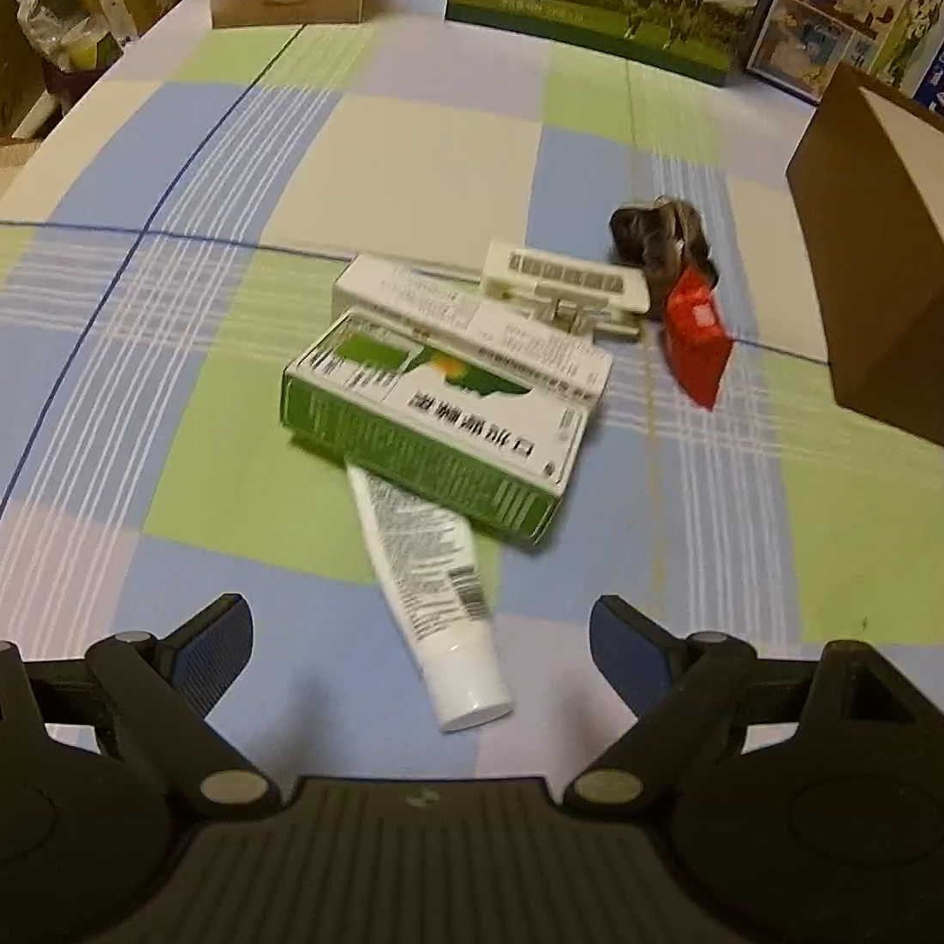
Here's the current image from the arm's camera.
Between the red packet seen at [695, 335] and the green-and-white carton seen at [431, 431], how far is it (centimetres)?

14.6

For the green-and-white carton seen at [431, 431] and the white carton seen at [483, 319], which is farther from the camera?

white carton

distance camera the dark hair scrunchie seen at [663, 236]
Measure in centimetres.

30.0

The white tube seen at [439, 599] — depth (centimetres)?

22.6

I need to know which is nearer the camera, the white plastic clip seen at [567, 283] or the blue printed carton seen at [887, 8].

white plastic clip

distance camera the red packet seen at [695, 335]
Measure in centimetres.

28.7

